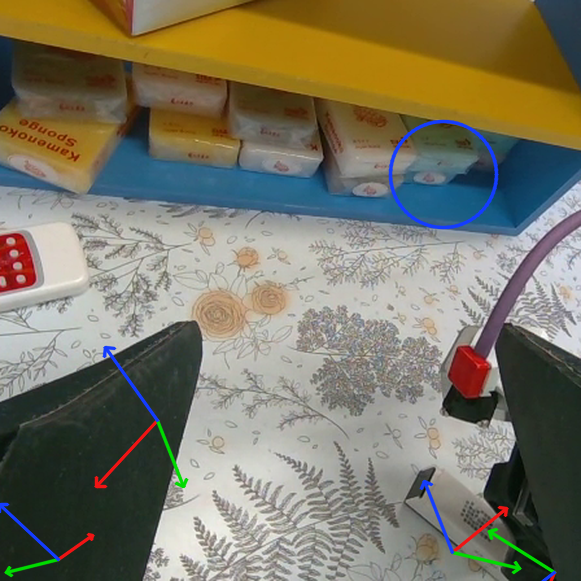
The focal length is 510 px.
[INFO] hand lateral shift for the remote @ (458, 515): right: 71 mm
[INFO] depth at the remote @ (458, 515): 340 mm
